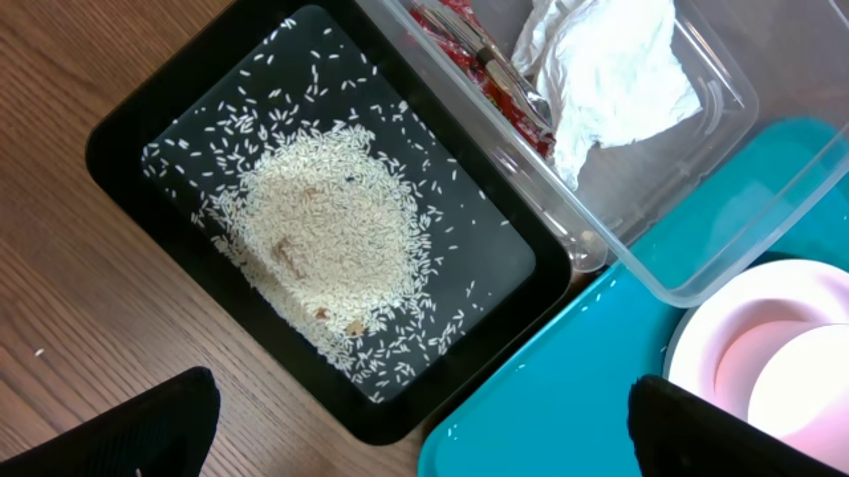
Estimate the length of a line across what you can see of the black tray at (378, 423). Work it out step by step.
Real size ≈ 28.2 cm
Opposite edges: (186, 47), (478, 373)
Apparent size = sqrt((478 - 186)^2 + (373 - 47)^2) = 438 px
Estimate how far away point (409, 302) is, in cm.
31.7
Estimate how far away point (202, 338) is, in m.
0.311
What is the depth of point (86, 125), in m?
0.290
